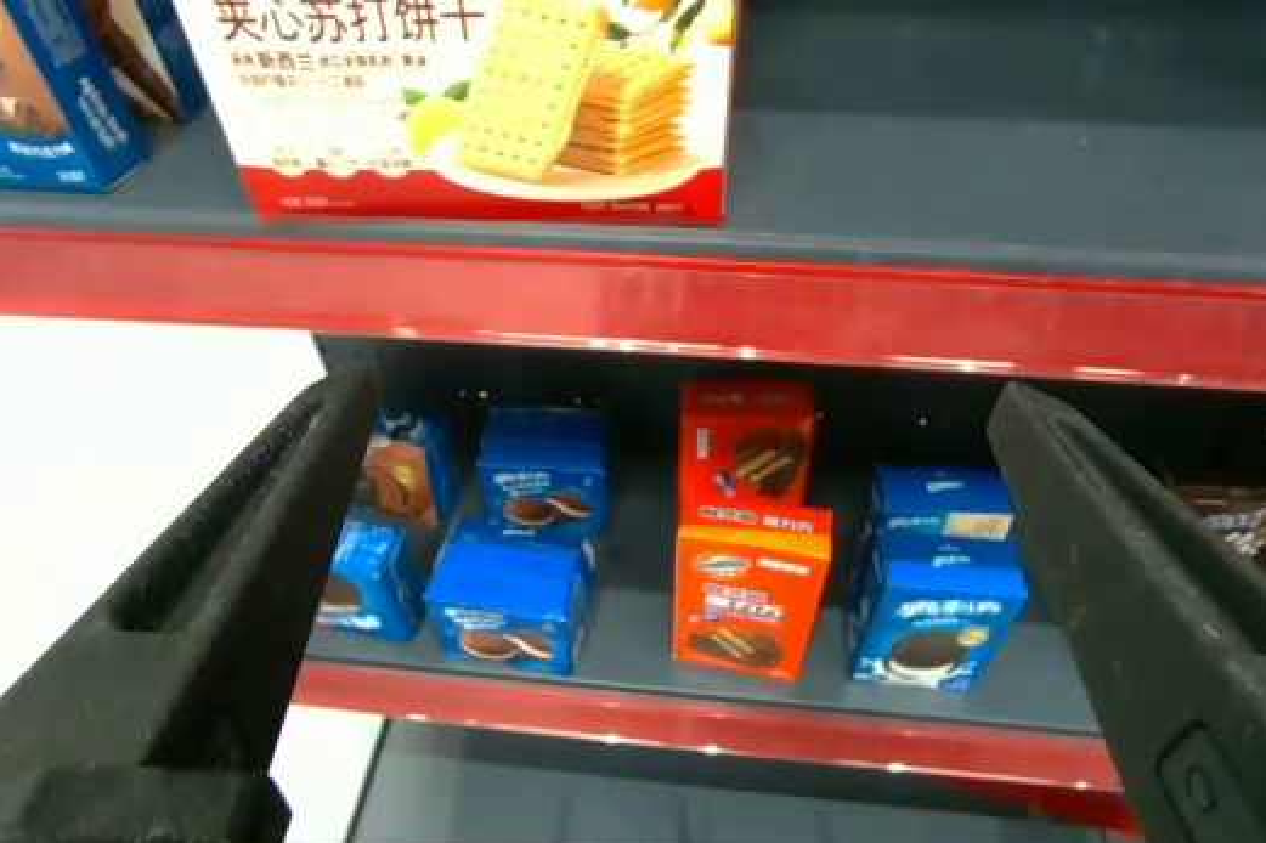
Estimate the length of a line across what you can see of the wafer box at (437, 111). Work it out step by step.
True size ≈ 20.2 cm
Endpoints: (219, 111), (727, 111)
Size in pixels = 727 - 219 = 508 px
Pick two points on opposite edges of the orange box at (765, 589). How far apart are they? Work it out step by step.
True size ≈ 11.3 cm
Endpoints: (677, 580), (819, 596)
Size in pixels = sqrt((819 - 677)^2 + (596 - 580)^2) = 143 px
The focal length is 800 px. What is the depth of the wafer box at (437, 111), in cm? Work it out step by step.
Distance = focal length * true size / size in pixels = 800 * 20.2 / 508 = 31.8 cm
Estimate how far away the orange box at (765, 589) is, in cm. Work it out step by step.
Distance = focal length * true size / size in pixels = 800 * 11.3 / 143 = 63.2 cm
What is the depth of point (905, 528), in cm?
64.3
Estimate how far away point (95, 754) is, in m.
0.068
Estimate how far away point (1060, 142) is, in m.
0.386
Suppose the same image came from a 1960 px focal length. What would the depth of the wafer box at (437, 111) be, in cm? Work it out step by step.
Distance = focal length * true size / size in pixels = 1960 * 20.2 / 508 = 77.9 cm
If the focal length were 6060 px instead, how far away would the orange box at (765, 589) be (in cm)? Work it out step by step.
Distance = focal length * true size / size in pixels = 6060 * 11.3 / 143 = 478.9 cm
